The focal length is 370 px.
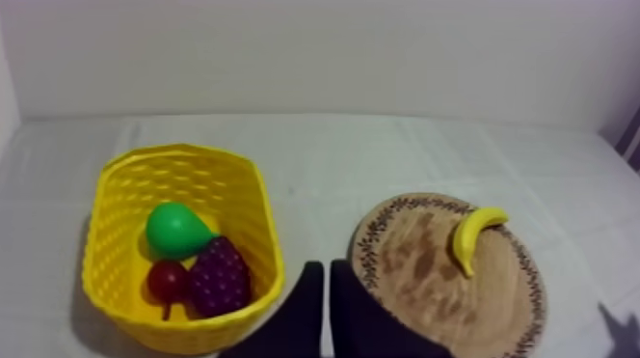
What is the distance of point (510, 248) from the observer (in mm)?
528

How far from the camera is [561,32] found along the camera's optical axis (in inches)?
28.11

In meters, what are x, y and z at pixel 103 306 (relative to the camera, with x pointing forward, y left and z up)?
(0.259, 0.180, -0.105)

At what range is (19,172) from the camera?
1.569ft

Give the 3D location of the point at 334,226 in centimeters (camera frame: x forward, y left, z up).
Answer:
(52.1, -2.1, -6.6)

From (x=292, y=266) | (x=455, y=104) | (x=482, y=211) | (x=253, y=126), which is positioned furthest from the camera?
(x=455, y=104)

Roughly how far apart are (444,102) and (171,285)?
684 mm

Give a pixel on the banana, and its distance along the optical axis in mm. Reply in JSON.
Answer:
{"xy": [471, 235], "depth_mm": 521}

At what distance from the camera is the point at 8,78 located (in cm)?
49.8

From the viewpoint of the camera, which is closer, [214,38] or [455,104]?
[214,38]

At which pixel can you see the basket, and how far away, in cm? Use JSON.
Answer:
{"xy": [241, 206], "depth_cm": 44.4}

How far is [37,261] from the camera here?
378 mm

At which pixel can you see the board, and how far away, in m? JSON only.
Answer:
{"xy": [507, 308], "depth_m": 0.442}

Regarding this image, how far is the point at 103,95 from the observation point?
599 millimetres

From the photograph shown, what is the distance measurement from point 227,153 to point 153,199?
0.119 meters

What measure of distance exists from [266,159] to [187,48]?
0.794 ft

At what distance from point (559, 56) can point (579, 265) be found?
53.6cm

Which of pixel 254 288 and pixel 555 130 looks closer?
pixel 254 288

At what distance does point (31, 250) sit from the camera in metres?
0.388

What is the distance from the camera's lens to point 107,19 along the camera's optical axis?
0.508 m
